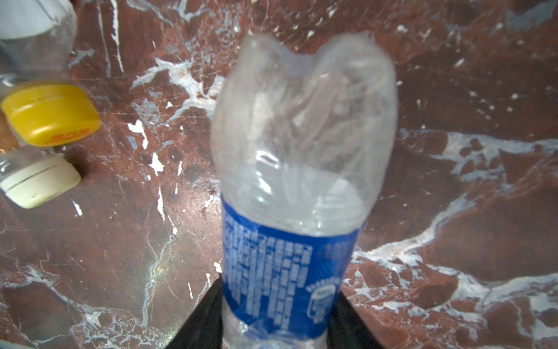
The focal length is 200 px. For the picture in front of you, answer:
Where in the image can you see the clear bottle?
(301, 135)

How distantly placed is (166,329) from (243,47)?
0.221 meters

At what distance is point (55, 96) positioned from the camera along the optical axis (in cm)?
8.6

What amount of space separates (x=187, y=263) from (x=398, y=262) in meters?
0.149

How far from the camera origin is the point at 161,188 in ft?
0.446

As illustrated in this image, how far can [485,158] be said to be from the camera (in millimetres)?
101

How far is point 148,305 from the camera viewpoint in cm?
17.2

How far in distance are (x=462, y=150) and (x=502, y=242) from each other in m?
0.058

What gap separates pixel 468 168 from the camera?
0.103 meters

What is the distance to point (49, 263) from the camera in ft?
0.581

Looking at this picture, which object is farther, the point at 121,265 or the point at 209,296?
the point at 121,265

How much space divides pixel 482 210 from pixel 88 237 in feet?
0.894

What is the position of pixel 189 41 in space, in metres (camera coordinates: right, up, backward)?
(-0.045, 0.068, -0.107)

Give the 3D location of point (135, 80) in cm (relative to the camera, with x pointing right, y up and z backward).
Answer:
(-8.2, 5.4, -11.7)

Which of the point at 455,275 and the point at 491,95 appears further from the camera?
the point at 455,275

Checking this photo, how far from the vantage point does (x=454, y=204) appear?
0.359 ft

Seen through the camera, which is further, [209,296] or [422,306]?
[422,306]

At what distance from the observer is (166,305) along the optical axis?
0.168m
